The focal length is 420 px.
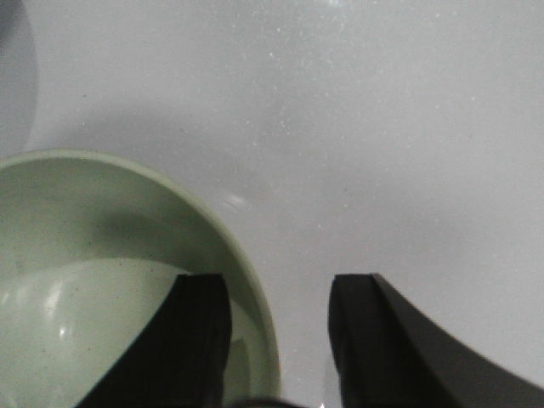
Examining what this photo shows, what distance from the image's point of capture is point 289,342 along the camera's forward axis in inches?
6.87

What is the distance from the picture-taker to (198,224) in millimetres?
151

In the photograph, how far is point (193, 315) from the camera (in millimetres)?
93

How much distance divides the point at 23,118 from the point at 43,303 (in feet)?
0.282

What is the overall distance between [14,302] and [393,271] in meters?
0.151

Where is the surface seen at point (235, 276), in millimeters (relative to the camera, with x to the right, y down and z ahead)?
(-12, 30, 153)

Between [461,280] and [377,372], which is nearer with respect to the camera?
[377,372]

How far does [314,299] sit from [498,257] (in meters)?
0.075

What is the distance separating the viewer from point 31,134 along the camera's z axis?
0.637 feet

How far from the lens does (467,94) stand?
6.80 inches

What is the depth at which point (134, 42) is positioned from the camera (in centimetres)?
19.1

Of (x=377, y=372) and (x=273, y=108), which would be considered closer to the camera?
(x=377, y=372)

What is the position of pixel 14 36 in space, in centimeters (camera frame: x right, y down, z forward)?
(-12.0, -7.4, 19.8)

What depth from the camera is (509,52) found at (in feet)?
0.564

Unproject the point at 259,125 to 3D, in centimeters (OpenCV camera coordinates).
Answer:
(-0.4, -3.0, 18.1)

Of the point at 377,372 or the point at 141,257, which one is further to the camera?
the point at 141,257

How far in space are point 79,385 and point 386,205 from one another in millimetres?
145

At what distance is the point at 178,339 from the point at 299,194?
0.102 meters

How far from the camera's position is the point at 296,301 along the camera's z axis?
0.175 m

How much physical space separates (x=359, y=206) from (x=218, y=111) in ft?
0.242

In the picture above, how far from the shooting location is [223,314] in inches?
4.06
